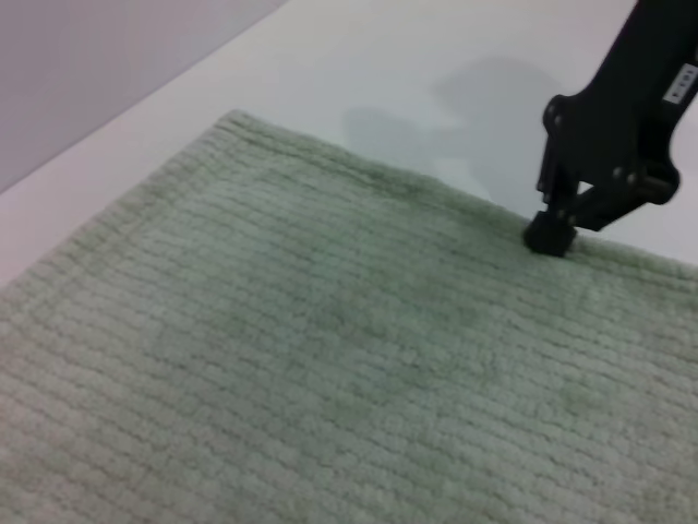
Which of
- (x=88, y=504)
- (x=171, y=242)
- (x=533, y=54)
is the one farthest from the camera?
(x=533, y=54)

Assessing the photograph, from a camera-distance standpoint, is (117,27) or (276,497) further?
(117,27)

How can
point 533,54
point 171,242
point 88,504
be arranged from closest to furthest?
point 88,504, point 171,242, point 533,54

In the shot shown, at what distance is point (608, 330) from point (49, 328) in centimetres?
26.7

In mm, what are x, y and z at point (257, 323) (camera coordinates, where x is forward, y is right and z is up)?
(320, -40, -28)

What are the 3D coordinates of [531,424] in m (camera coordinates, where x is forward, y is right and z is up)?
(0.290, 0.082, -0.069)

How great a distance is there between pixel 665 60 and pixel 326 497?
23.1 cm

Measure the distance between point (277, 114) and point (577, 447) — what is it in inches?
11.27

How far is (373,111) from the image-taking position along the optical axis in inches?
18.21

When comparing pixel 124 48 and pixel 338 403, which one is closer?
pixel 338 403

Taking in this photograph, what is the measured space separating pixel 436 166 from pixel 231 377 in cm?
20.1

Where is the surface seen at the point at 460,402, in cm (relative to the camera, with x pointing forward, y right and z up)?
(29.6, 5.3, -6.1)

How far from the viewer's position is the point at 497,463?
27.6cm

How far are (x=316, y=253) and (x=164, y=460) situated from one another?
134 mm

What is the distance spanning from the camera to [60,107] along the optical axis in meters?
0.398

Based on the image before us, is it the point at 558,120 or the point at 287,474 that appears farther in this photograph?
the point at 558,120

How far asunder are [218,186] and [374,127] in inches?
4.76

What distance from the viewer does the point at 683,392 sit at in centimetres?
30.7

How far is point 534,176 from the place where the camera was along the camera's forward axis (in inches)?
16.52

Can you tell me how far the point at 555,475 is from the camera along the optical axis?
0.274 metres

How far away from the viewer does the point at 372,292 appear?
33.8 cm

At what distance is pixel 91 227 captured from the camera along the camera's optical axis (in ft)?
1.144

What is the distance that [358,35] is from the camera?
540 millimetres
